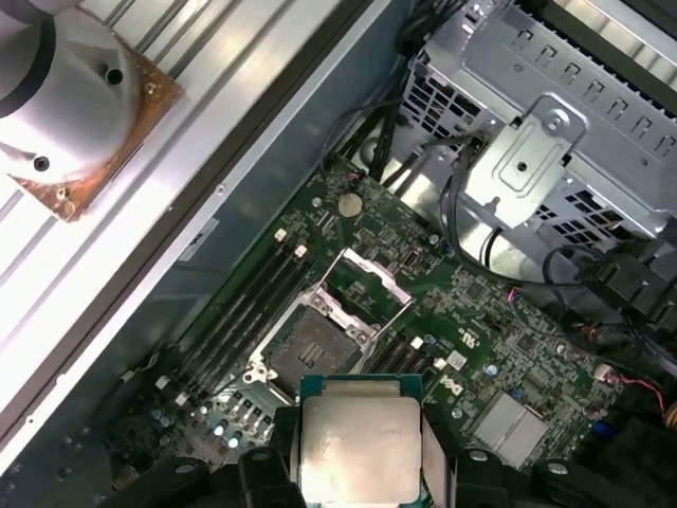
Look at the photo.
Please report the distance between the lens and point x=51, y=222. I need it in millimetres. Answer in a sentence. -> Along the camera's viewing axis, point x=51, y=222 is 371 mm out.
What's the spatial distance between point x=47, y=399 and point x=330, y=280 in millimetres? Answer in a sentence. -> The Euclidean distance from point x=47, y=399 to point x=330, y=280 measures 205 mm.
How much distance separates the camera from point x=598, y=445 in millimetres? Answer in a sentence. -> Point x=598, y=445 appears at a camera distance of 322 mm.
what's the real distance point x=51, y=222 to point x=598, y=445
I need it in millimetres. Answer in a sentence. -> The vector from point x=51, y=222 to point x=598, y=445 has a length of 493 mm.
